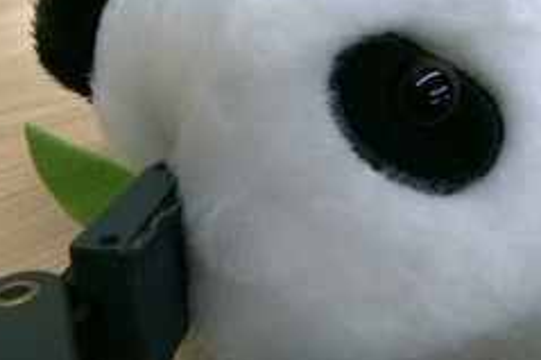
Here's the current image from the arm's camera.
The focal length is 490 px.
nearer of the green felt leaf at pixel (82, 177) and the glossy black eye at pixel (417, 114):
glossy black eye
length of the glossy black eye at pixel (417, 114) (centimeters):
2.7
the glossy black eye at pixel (417, 114)_width (centimeters):
1.8
